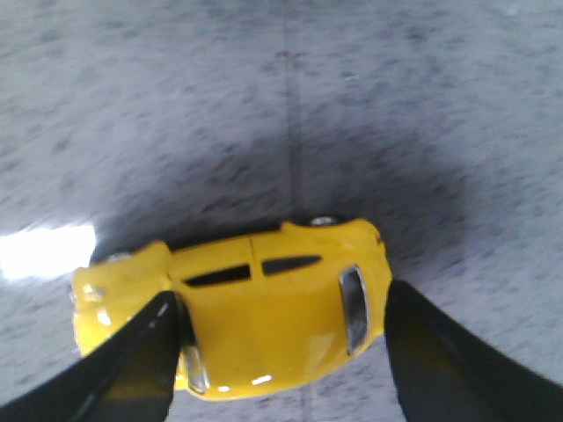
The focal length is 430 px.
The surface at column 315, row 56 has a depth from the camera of 14 cm.
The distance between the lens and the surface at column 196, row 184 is 15 cm.
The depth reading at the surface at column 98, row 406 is 7 cm.
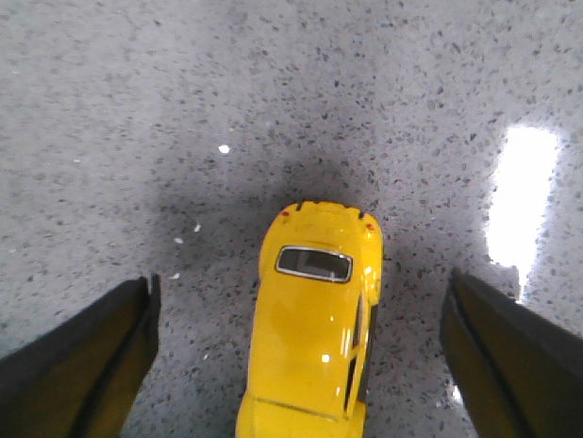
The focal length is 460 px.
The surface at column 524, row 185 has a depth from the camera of 17 cm.
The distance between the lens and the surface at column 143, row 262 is 21 cm.
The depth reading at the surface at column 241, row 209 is 20 cm.
